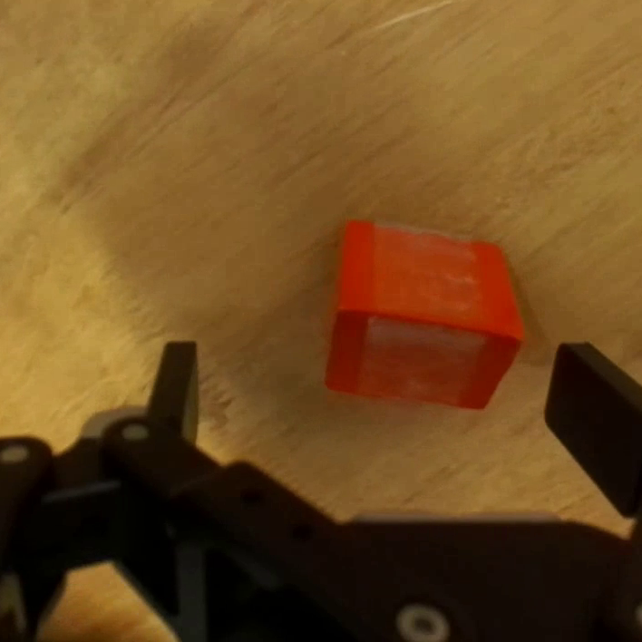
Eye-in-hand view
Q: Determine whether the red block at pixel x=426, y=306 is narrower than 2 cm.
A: No
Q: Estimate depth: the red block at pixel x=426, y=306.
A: 14.4 cm
